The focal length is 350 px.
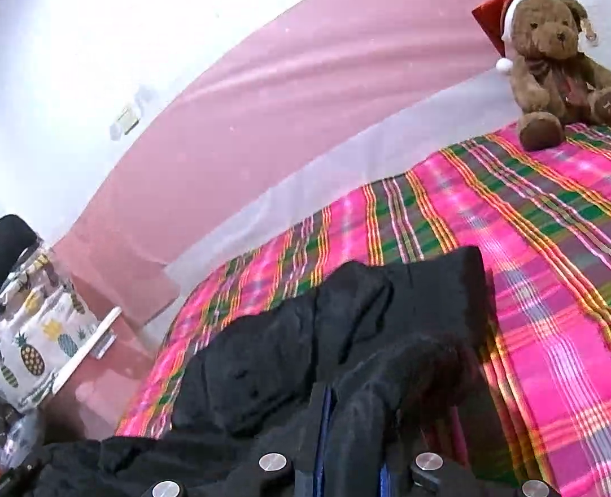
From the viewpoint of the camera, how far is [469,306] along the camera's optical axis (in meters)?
0.334

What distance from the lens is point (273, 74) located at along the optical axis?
0.972 metres

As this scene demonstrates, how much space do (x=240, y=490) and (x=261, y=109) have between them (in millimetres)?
1091

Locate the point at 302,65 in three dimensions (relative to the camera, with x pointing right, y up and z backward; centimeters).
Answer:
(-2.3, 55.2, -94.5)

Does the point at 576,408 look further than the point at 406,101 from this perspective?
No

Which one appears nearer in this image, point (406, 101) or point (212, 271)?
point (406, 101)

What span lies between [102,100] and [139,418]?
1125 mm

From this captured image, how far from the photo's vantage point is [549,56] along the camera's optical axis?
599 mm

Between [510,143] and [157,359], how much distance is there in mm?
1140

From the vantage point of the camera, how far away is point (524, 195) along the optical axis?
547 millimetres

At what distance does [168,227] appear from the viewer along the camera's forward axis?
1279mm

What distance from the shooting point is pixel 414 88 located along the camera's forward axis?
35.82 inches

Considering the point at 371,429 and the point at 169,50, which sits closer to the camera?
the point at 371,429

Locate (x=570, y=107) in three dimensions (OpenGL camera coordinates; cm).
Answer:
(63.0, 39.0, -63.2)

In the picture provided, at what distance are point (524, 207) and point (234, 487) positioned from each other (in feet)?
2.000

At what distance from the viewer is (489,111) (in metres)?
0.883

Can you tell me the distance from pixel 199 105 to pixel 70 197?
0.780 m

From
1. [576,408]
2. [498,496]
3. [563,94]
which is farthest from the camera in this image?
[563,94]

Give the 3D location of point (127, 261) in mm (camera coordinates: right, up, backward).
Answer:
(-784, -29, -1393)

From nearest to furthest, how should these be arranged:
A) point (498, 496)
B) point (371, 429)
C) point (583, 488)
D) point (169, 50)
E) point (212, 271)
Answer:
point (498, 496), point (371, 429), point (583, 488), point (169, 50), point (212, 271)

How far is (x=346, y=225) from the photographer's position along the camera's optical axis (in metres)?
0.903

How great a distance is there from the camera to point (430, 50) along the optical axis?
2.775 ft

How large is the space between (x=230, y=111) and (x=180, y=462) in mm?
1028
